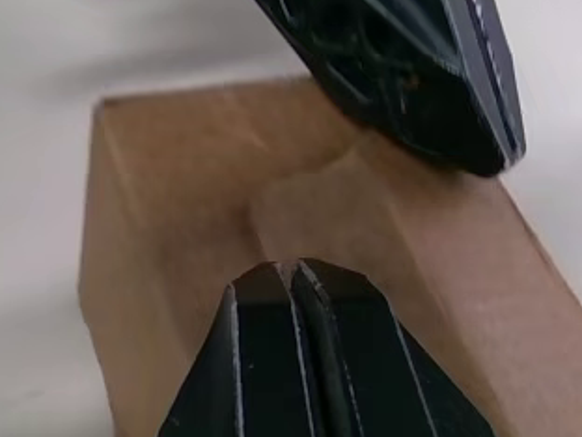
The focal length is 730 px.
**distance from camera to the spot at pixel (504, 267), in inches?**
roughly 4.6 in

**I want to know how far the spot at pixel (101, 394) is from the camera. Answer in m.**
roughly 0.141 m

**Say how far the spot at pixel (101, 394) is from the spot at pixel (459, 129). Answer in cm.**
roughly 8.4 cm

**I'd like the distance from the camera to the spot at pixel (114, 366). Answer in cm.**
roughly 13.3 cm

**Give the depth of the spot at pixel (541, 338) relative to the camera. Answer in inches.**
roughly 4.4 in

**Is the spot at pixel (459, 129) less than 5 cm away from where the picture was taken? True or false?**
false

